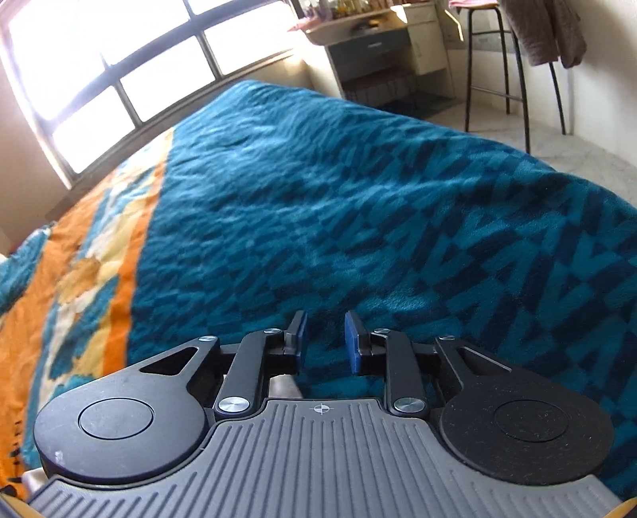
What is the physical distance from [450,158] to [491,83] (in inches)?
70.68

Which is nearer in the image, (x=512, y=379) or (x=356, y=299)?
(x=512, y=379)

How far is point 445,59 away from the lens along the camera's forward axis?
1.60 m

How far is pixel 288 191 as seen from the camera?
1.105 feet

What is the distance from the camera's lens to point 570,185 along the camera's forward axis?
0.14m

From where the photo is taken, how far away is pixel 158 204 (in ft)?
1.65

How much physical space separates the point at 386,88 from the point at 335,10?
0.68 m

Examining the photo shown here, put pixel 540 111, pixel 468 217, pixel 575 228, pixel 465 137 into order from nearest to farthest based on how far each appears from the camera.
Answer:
pixel 575 228 → pixel 468 217 → pixel 465 137 → pixel 540 111

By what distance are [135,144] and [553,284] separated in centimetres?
208.0

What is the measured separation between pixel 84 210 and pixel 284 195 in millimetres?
1009

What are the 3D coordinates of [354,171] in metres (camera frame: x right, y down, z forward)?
(0.029, -0.082, 0.299)

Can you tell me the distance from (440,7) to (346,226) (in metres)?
2.05

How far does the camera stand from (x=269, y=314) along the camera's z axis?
0.21 metres

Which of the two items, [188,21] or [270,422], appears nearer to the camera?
[270,422]

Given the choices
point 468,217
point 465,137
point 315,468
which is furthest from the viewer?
point 465,137

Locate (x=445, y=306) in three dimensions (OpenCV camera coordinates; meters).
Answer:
(0.070, 0.032, 0.162)

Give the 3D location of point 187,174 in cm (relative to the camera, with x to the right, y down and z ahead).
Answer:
(-29.3, -16.1, 56.7)

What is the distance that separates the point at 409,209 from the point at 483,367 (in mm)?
157

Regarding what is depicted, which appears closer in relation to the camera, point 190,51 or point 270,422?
point 270,422

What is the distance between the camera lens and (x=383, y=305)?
0.18 meters

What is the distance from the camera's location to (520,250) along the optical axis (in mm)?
147

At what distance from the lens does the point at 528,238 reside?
14.7 centimetres

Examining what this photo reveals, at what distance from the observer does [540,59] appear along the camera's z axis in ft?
2.47
